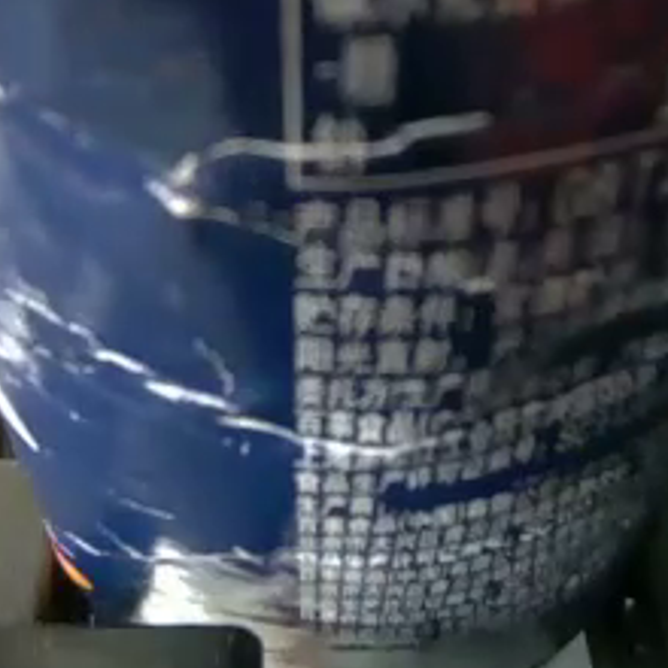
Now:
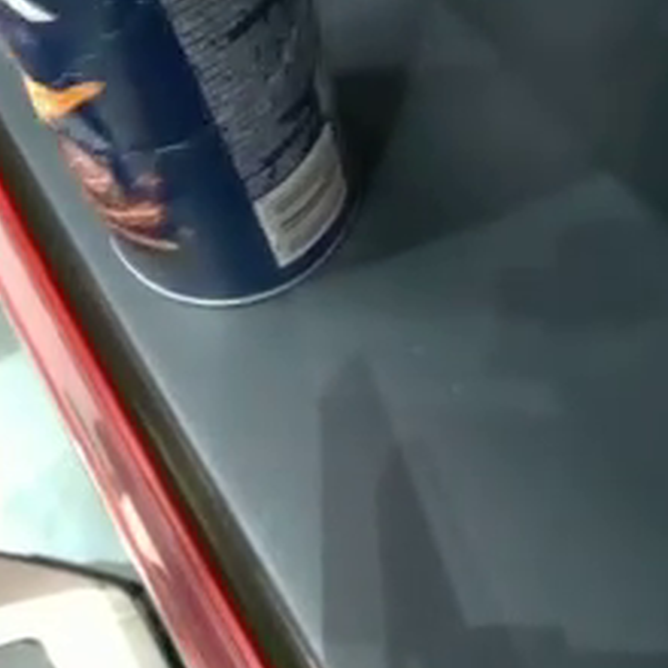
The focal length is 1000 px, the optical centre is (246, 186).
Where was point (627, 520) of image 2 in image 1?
out of view
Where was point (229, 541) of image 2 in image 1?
out of view
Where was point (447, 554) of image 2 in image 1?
out of view
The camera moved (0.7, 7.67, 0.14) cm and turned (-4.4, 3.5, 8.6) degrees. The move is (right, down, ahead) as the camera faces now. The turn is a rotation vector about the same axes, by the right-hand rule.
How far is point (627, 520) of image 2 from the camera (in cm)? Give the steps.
Same point in image 1: out of view, so can't triangulate
Depth ≈ 21.6 cm
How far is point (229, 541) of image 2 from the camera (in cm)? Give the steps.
Same point in image 1: out of view, so can't triangulate
Depth ≈ 22.9 cm
